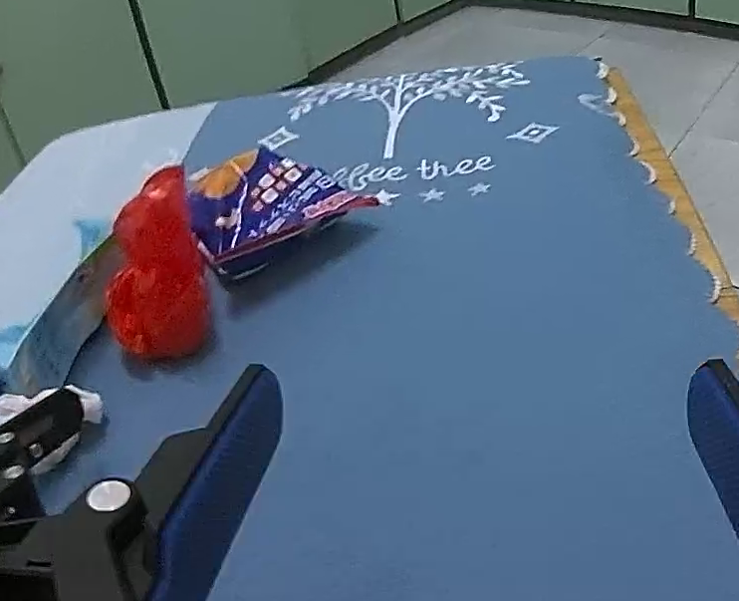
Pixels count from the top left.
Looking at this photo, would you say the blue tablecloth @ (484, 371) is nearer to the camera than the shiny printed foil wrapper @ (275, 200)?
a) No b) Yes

b)

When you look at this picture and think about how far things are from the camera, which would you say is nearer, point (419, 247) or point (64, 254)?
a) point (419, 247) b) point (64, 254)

a)

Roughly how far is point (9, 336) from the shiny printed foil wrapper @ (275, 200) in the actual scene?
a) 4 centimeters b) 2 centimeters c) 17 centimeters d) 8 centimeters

c)

